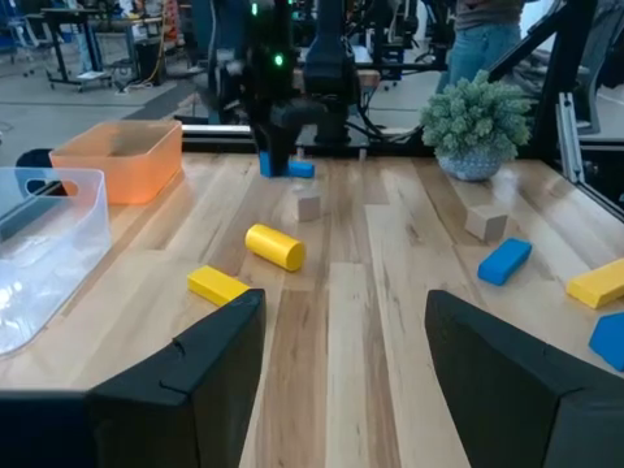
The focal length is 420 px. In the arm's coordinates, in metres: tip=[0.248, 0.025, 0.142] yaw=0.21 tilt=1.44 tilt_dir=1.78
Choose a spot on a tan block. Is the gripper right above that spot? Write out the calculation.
Tan block: pixel (486, 224)
Where the gripper would land: below the picture
Offset right in the picture ≈ 0.180 m
Offset up in the picture ≈ 0.333 m
Picture right, in the arm's axes = (cos(yaw), sin(yaw)) = (cos(0.21), sin(0.21)) = (0.978, 0.208)
Picture up, in the arm's axes = (-sin(yaw), cos(yaw)) = (-0.208, 0.978)
Move = offset right × picture right + offset up × picture up = 0.180 × (0.978, 0.208) + 0.333 × (-0.208, 0.978) = (0.107, 0.363) m
New position = tip + move = (0.248, 0.025) + (0.107, 0.363) = (0.355, 0.388) m
Distance to move = √(0.107² + 0.363²) = 0.378 m
Lined up (within 0.02 m)? 0.378 ≥ 0.02, so no
